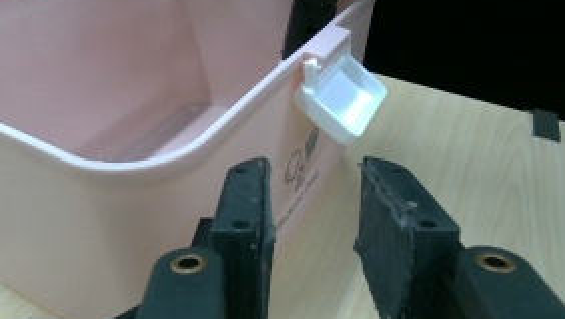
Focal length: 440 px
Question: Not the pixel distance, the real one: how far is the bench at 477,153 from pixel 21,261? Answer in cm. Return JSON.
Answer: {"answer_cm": 31}

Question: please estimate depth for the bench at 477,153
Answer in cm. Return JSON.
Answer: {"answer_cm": 34}

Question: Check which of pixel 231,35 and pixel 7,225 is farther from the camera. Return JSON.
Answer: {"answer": "pixel 231,35"}

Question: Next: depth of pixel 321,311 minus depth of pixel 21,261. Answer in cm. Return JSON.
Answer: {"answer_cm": 4}

